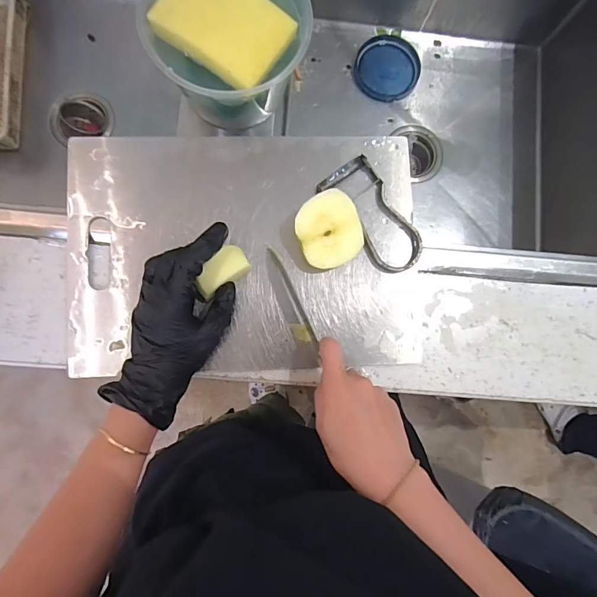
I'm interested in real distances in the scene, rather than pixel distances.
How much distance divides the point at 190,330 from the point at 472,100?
692mm

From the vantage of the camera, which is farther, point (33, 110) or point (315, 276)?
point (33, 110)

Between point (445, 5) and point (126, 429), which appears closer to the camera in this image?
point (126, 429)

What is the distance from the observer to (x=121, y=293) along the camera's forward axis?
0.390 meters

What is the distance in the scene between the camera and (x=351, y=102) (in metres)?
0.742

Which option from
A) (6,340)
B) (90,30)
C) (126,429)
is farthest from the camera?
(90,30)

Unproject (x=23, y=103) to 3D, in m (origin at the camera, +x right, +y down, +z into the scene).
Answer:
(-0.466, -0.331, 0.688)

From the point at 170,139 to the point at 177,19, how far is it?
0.098 meters

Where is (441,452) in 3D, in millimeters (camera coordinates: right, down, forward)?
(404, 434, 1148)

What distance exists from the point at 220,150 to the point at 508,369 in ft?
1.176

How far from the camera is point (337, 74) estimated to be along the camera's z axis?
0.741 m

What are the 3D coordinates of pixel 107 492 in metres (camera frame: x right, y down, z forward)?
(-0.137, 0.139, 0.292)

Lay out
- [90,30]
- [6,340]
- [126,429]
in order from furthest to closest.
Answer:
[90,30] > [6,340] > [126,429]

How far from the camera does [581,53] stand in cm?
66.0

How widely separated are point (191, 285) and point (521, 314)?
325 millimetres

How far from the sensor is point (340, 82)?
0.741m

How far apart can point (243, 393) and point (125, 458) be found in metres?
0.836

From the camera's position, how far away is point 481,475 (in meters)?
1.142

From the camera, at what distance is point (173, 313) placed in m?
0.324

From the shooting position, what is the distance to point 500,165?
72.9 cm

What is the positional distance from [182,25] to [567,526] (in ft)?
2.853

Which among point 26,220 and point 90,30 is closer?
point 26,220

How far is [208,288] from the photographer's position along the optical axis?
1.199ft
